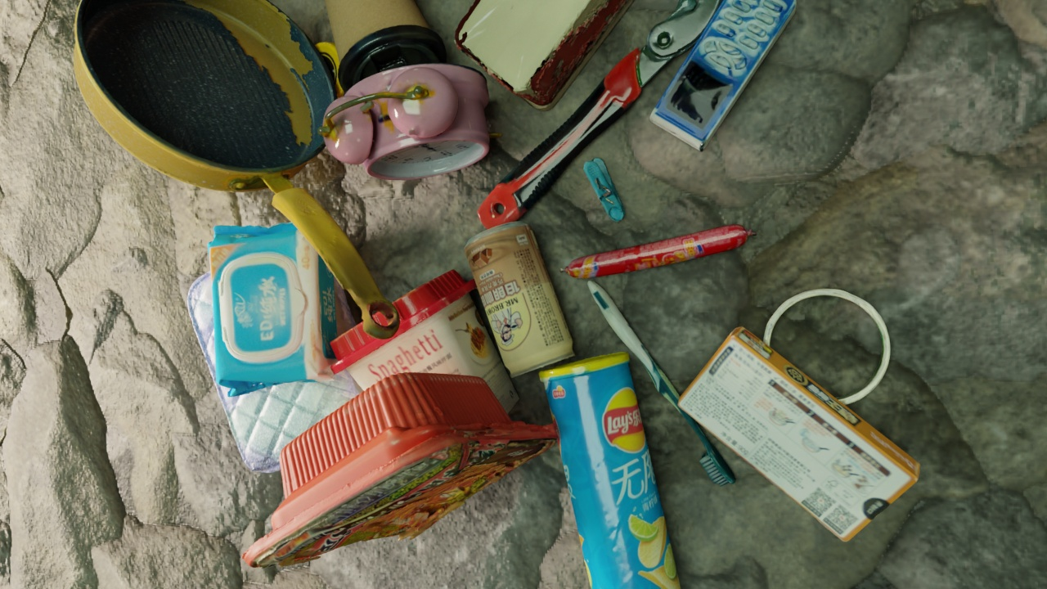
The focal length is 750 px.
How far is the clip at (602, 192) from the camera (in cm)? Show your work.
Edges: (590, 160), (620, 220)
Actual size ~ 5.3 cm
Size in pixels = sqrt((620 - 590)**2 + (220 - 160)**2) = 67 px
Distance = focal length * actual size / size in pixels = 750 * 5.3 / 67 = 59.3 cm
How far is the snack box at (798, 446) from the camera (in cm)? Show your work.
Edges: (708, 359), (887, 505)
Actual size ~ 16.6 cm
Size in pixels = sqrt((887 - 708)**2 + (505 - 359)**2) = 231 px
Distance = focal length * actual size / size in pixels = 750 * 16.6 / 231 = 53.9 cm
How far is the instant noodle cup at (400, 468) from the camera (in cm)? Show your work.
Edges: (243, 560), (493, 395)
Actual size ~ 20.3 cm
Size in pixels = sqrt((493 - 243)**2 + (560 - 395)**2) = 300 px
Distance = focal length * actual size / size in pixels = 750 * 20.3 / 300 = 50.8 cm
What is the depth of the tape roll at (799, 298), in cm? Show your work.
Edges: (782, 302), (882, 378)
Actual size ~ 9.1 cm
Size in pixels = sqrt((882 - 782)**2 + (378 - 302)**2) = 126 px
Distance = focal length * actual size / size in pixels = 750 * 9.1 / 126 = 54.2 cm
